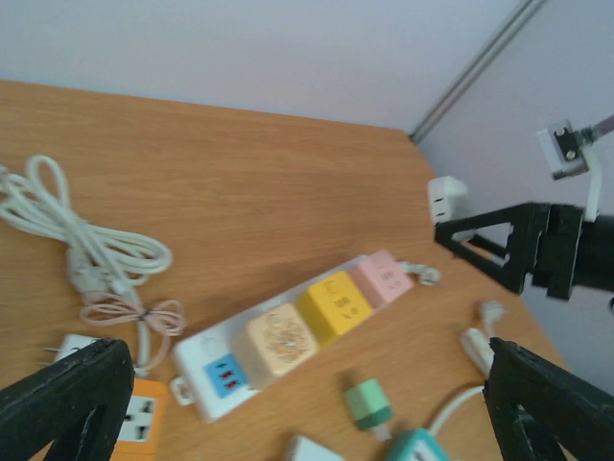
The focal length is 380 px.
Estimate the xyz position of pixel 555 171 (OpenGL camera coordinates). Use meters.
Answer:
(0.189, 0.042, -0.279)

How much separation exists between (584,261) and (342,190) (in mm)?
435

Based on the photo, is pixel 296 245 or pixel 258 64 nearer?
pixel 296 245

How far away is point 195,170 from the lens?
53.7cm

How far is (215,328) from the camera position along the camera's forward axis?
1.249ft

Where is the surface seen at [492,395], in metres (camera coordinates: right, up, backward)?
(0.046, -0.040, -0.090)

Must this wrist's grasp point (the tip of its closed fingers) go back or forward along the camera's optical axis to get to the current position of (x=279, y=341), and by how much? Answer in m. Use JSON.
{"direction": "forward", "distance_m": 0.244}

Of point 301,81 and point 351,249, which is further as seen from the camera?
point 301,81

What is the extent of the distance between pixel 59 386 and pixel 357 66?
2.379ft

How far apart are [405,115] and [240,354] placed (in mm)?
719

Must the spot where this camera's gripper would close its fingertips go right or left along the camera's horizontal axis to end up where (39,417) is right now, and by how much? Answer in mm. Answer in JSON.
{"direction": "left", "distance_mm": 46}

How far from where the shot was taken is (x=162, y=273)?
1.389ft

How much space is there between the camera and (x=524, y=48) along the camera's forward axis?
0.738m

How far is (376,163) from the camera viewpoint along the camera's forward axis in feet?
2.539

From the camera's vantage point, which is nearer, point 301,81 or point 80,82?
point 80,82

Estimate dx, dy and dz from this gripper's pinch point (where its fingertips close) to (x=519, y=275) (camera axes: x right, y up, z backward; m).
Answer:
(0.151, 0.000, -0.167)

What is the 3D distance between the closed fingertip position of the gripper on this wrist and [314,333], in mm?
314

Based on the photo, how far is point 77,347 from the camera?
0.319m

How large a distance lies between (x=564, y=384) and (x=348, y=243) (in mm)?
524

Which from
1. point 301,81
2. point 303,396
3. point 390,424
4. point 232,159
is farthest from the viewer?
point 301,81

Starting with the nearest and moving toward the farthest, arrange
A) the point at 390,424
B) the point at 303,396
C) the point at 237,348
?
1. the point at 237,348
2. the point at 303,396
3. the point at 390,424

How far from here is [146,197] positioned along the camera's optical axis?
0.473m

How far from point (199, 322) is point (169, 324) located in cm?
3.5

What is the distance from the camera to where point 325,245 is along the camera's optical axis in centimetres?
56.6

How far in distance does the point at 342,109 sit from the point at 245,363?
58.5cm

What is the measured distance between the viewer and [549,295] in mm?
258

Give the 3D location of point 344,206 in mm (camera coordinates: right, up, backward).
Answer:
(70, 37, -643)
